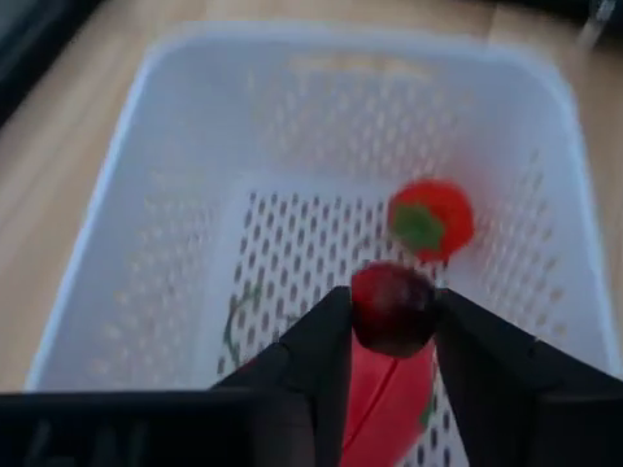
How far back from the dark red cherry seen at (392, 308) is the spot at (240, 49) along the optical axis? The spot at (240, 49) is farther by 81 mm.
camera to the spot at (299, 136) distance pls Its depth is about 214 mm.
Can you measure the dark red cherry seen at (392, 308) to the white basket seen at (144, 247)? My estimate is 99 mm.
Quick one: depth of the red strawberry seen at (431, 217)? I'd say 182 mm.
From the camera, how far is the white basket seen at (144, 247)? 157 mm or so.
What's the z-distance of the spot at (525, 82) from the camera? I'd estimate 168 mm.
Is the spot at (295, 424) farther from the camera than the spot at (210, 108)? no
